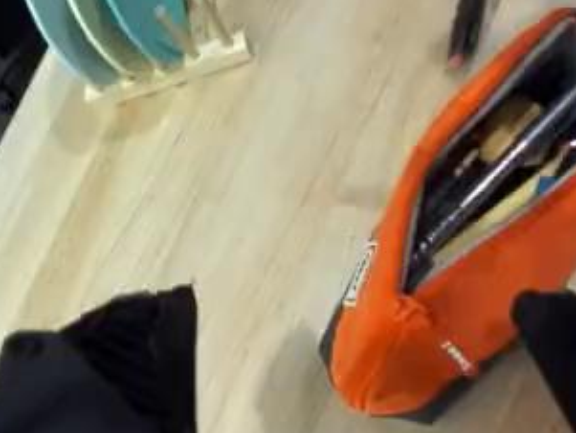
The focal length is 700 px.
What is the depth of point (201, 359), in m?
0.445
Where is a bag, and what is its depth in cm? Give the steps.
Location: (532, 152)
Endpoints: (411, 155), (570, 275)
Span in pixels = √((570 - 411)² + (275 - 155)²) = 199 px
Actual span ≈ 10.0 cm
Depth = focal length × actual span / span in pixels = 700 × 10.0 / 199 = 35.2 cm
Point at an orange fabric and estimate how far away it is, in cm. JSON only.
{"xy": [397, 366], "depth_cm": 33.1}
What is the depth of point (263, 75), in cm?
48.3
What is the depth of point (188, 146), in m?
0.490
